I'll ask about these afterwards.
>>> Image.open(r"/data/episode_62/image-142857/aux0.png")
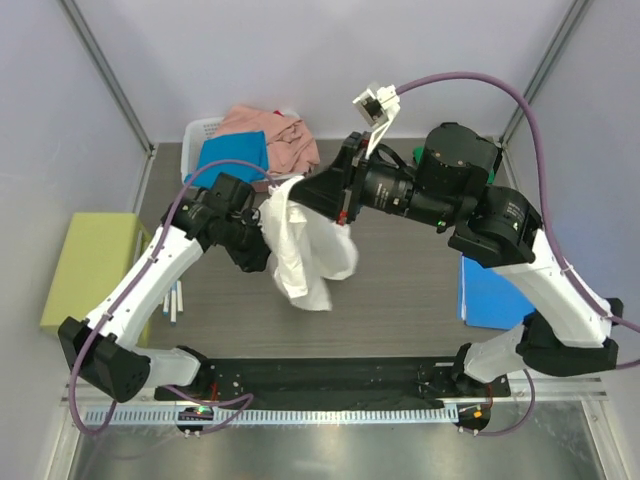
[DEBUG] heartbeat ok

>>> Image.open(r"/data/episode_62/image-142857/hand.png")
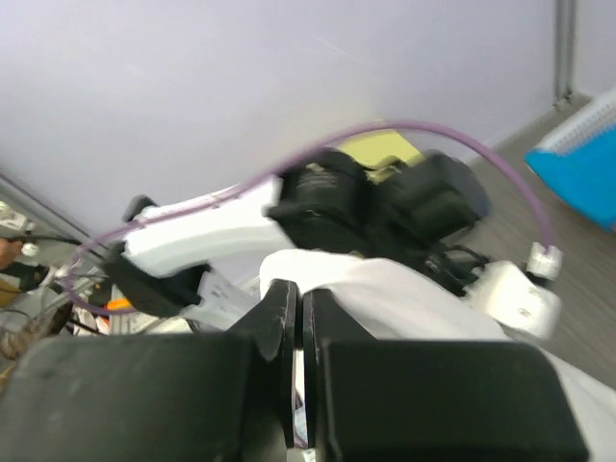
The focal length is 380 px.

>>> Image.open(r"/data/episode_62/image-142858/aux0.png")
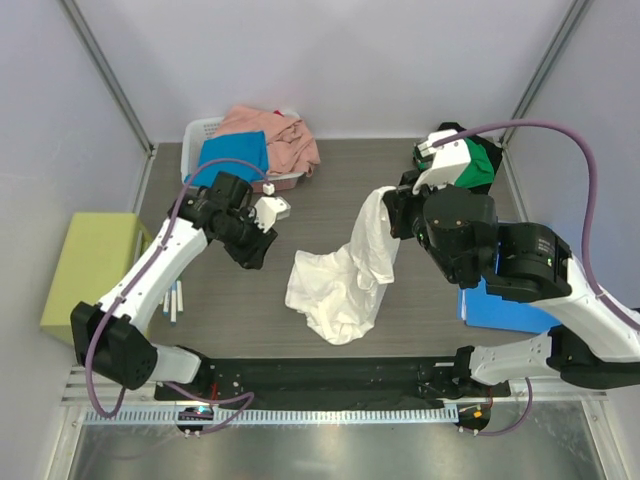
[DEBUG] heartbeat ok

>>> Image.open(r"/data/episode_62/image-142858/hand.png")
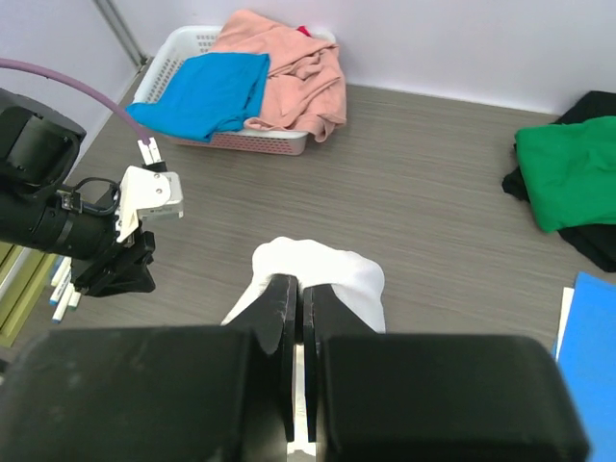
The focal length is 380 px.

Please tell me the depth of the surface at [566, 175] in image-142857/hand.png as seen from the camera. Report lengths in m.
Roughly 0.575 m

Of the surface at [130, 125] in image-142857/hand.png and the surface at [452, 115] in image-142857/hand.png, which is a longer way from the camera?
The surface at [452, 115] in image-142857/hand.png

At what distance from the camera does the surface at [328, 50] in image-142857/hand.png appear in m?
Roughly 0.650 m

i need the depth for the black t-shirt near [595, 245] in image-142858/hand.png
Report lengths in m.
Roughly 0.551 m

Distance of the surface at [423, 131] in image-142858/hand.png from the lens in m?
Roughly 0.709 m

